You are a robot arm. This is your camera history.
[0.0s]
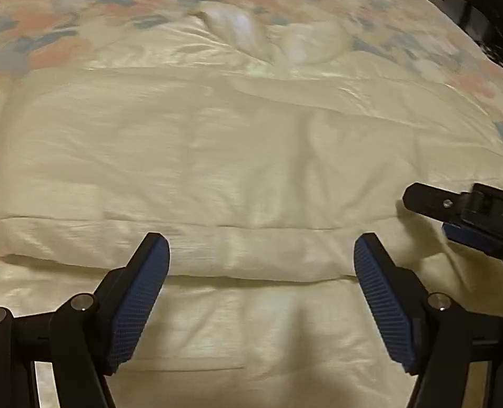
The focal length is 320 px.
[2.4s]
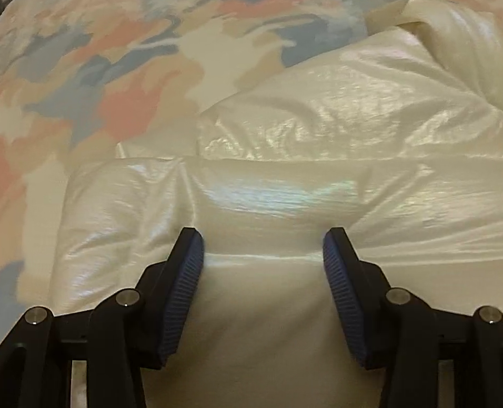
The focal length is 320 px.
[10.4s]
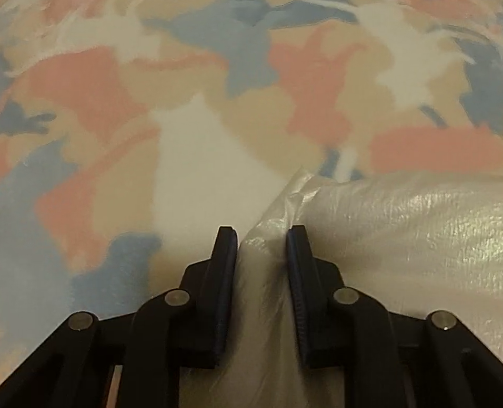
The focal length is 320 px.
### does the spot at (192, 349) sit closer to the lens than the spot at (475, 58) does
Yes

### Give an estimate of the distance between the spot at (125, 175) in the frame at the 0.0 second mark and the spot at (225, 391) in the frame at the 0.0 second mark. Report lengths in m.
0.163 m

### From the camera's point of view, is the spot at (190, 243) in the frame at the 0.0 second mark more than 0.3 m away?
No

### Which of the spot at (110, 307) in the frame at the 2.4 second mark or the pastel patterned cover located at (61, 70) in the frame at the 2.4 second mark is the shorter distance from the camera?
The spot at (110, 307) in the frame at the 2.4 second mark

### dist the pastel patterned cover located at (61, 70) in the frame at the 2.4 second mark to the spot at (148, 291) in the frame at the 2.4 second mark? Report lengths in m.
0.363 m

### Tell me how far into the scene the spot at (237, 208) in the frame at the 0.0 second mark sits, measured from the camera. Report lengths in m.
0.229 m

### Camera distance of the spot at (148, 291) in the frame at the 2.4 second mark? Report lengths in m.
0.097 m

